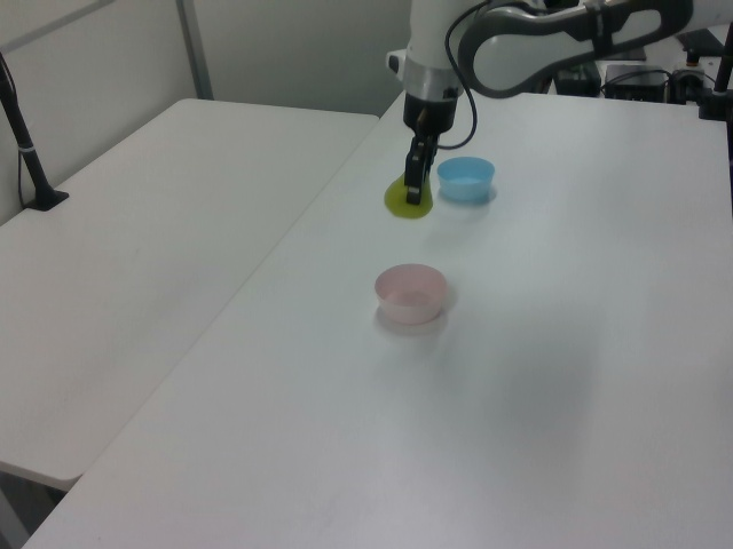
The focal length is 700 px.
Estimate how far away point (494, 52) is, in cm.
80.2
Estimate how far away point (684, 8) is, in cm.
76.2
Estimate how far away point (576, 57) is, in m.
0.80
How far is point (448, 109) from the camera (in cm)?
97.3
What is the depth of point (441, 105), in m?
0.97
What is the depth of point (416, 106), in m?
0.97
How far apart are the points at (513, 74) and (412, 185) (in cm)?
25.9
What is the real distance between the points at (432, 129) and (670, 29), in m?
0.33
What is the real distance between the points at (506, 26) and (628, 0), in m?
0.13
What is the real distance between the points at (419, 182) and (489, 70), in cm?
23.6
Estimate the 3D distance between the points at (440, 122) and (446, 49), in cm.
10.8
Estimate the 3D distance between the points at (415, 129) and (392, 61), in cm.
10.6
